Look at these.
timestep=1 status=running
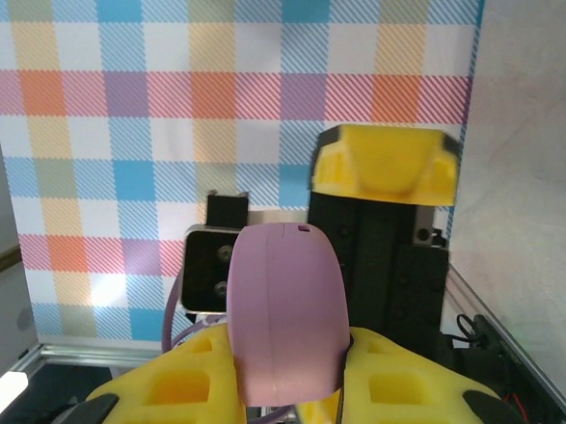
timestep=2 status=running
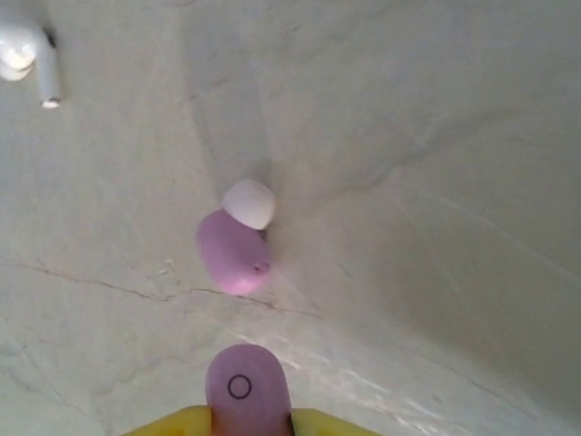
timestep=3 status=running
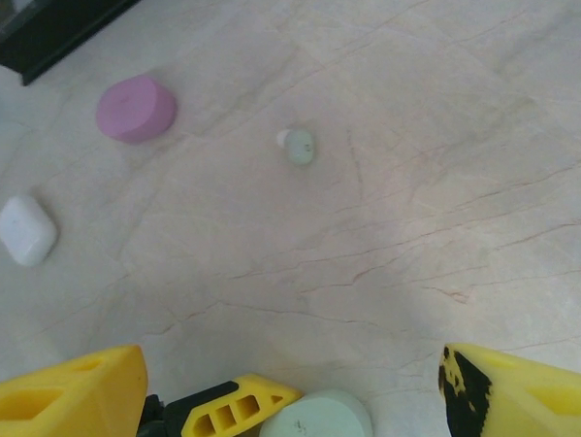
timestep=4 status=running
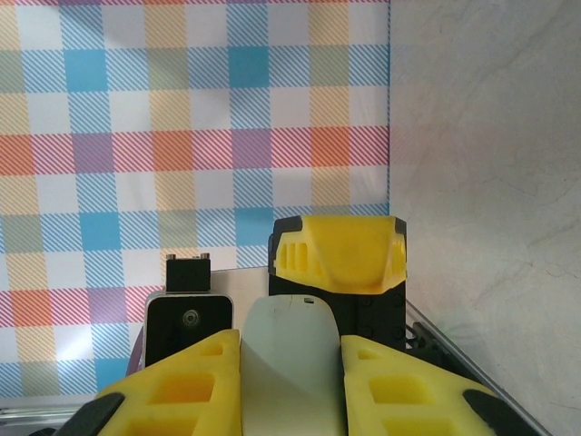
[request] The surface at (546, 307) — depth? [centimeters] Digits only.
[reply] 32.6
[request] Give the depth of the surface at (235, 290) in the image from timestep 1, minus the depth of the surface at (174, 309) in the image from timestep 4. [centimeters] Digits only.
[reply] -8.7
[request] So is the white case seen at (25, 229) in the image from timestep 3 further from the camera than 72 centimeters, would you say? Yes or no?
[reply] no
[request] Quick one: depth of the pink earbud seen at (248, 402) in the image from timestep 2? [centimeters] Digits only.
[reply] 8.7
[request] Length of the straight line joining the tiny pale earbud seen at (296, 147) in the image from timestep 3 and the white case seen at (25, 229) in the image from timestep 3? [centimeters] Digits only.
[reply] 23.5
